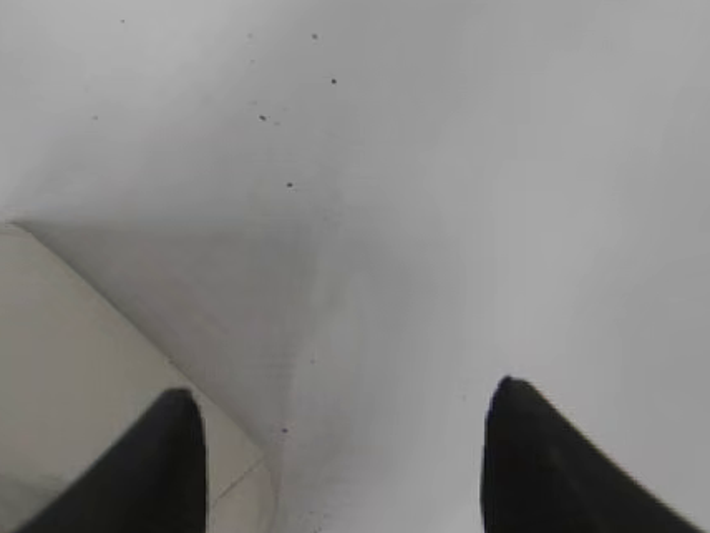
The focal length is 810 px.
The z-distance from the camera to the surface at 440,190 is 30.8 centimeters.
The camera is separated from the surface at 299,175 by 32.0 centimeters.
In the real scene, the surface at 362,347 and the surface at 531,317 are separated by 6.6 centimeters, point to point.
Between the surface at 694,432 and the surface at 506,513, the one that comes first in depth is the surface at 506,513.
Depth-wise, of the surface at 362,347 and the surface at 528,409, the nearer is the surface at 528,409.
